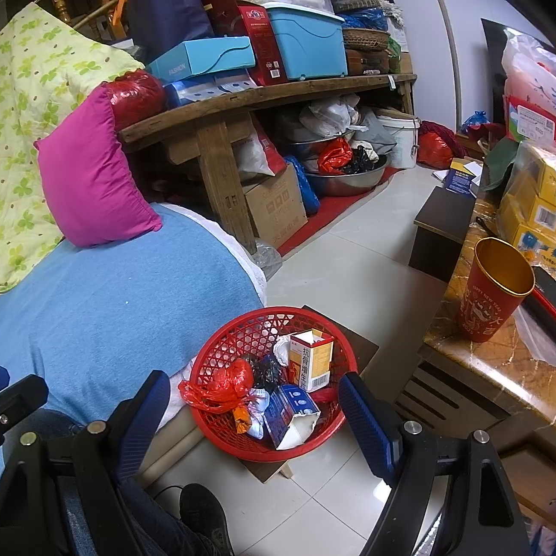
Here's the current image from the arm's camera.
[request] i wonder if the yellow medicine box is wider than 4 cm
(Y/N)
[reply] Y
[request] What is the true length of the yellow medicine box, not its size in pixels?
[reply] 9.8 cm
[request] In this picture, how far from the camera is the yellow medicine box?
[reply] 36.1 cm
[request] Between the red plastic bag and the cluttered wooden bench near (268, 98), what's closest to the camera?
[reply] The red plastic bag
